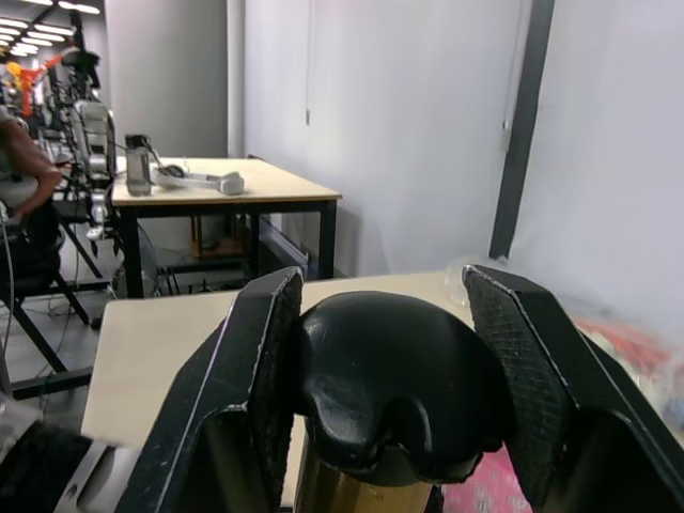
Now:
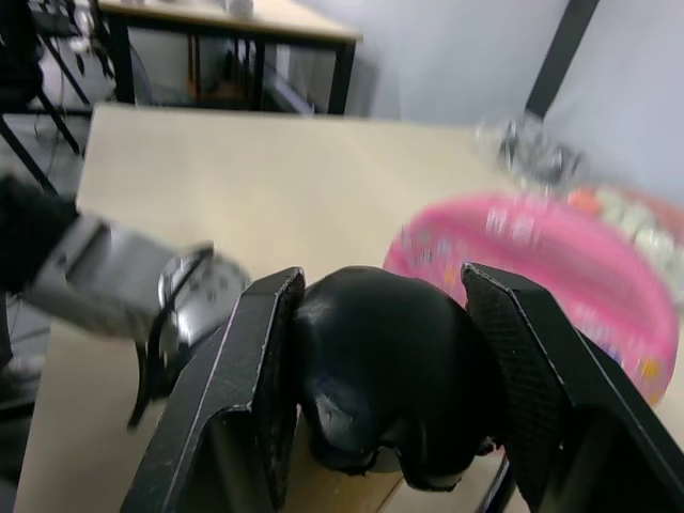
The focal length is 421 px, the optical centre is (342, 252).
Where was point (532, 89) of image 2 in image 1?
[494, 228]
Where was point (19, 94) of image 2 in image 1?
[38, 281]
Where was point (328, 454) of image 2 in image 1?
on the gripper
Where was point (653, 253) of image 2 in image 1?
hidden
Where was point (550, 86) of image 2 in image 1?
[508, 225]
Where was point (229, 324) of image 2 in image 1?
on the gripper
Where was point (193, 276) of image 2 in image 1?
hidden
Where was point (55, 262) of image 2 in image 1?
[68, 489]
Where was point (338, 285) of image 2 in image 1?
on the gripper
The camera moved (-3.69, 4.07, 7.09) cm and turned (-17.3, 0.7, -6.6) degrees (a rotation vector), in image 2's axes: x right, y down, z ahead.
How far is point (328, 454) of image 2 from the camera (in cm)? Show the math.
Match in image 1: it moves with the camera, so can't triangulate
Depth by eye ≈ 6.5 cm
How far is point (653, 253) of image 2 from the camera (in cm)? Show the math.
Match in image 1: hidden, so can't triangulate
Depth by eye ≈ 45.6 cm
